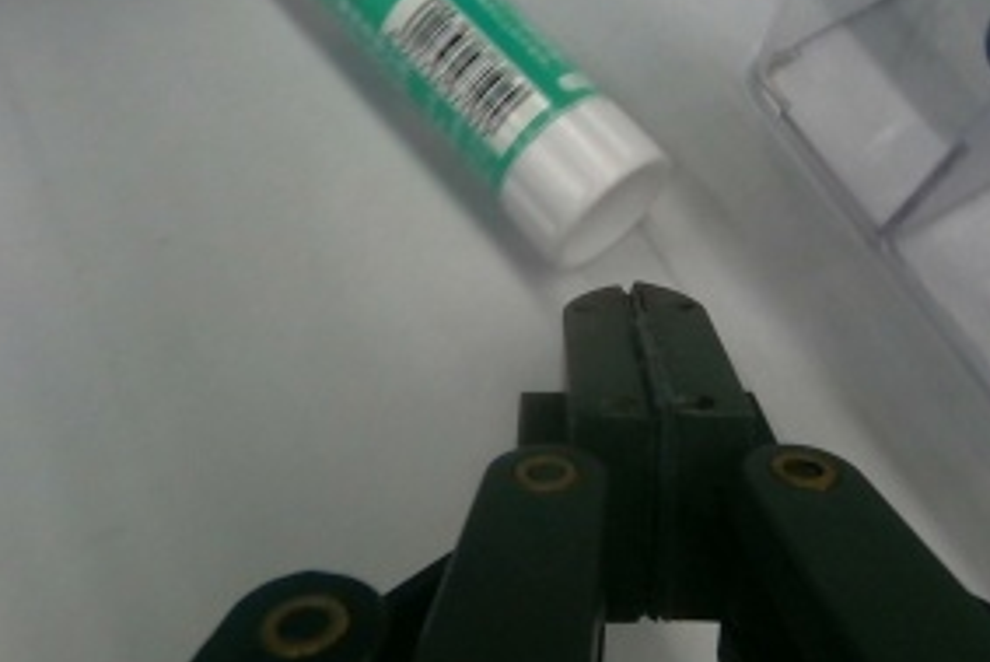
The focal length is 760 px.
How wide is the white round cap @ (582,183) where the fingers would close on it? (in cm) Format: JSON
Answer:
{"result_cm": 2.5}
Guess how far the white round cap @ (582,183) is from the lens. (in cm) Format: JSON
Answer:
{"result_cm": 11.9}
